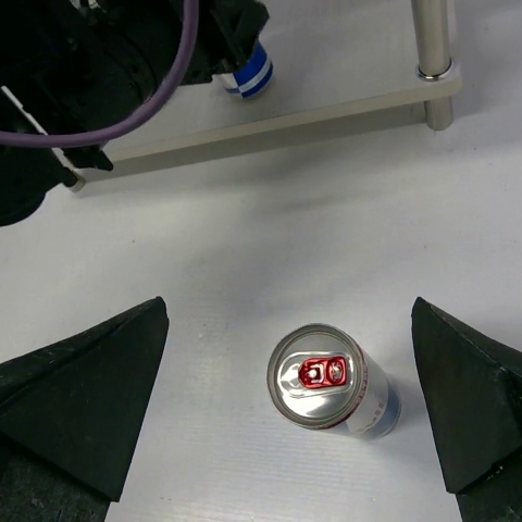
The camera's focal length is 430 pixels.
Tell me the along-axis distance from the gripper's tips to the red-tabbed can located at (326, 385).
0.6 cm.

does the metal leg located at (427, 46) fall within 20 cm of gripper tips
No.

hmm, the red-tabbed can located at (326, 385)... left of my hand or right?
Right.

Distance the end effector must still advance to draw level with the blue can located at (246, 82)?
30.3 cm.

